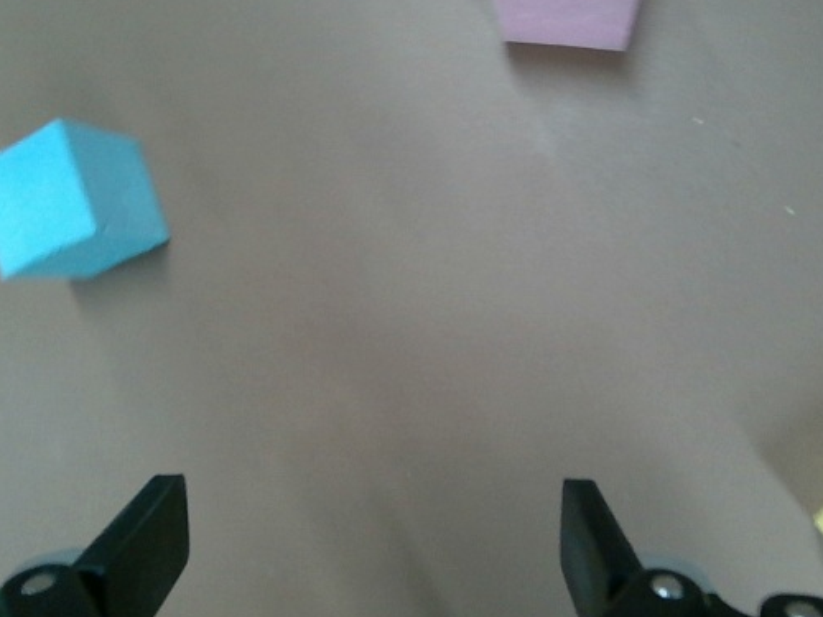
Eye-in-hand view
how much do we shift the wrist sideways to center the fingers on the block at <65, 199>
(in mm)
left: 161 millimetres

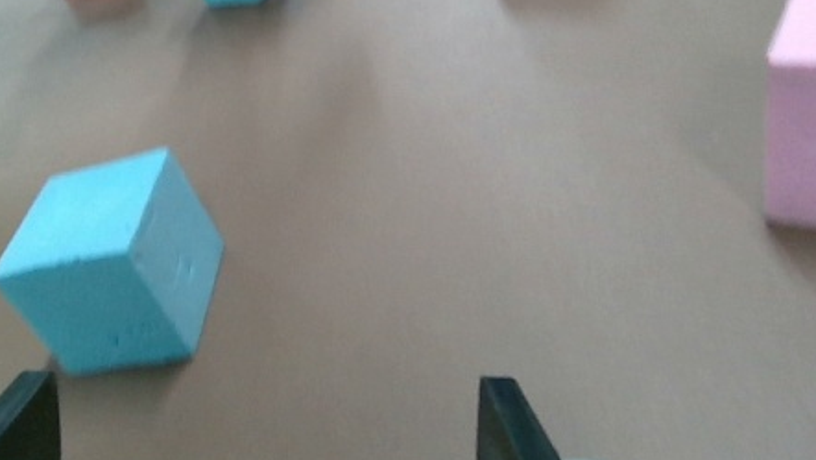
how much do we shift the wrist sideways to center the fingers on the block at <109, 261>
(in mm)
left: 63 millimetres

